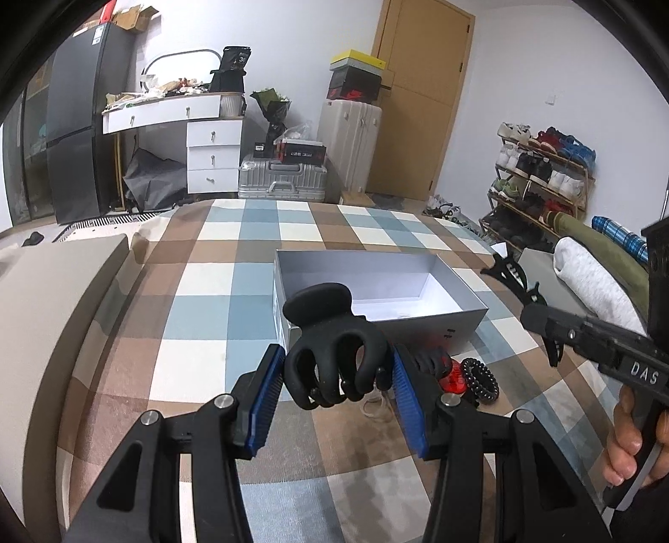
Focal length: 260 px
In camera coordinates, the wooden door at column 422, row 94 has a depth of 1.77 m.
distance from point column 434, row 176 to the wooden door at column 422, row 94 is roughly 0.81 m
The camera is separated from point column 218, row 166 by 1.39 m.
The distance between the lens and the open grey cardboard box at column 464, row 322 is 0.21 m.
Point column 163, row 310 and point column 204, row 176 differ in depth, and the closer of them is point column 163, row 310.
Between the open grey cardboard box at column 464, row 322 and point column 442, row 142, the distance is 2.41 m.
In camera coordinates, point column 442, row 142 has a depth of 2.07 m.
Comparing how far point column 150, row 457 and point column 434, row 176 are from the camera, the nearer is point column 150, row 457.
